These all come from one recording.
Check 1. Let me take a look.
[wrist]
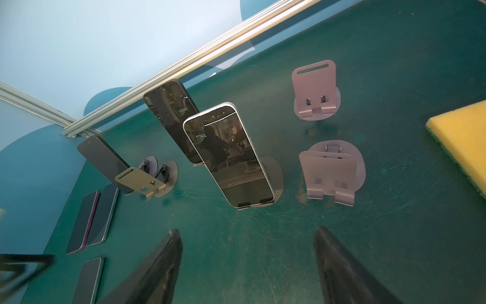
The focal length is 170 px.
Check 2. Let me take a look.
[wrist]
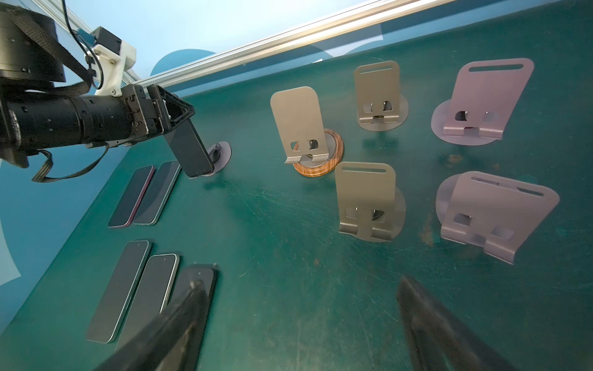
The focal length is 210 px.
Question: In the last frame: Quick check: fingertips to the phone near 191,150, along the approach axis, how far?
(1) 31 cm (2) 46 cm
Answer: 1

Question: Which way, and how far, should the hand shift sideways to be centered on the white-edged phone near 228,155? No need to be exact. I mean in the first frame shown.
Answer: Left by 2 cm.

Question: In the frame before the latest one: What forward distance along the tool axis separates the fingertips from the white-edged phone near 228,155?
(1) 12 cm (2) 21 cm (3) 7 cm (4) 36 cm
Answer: 1

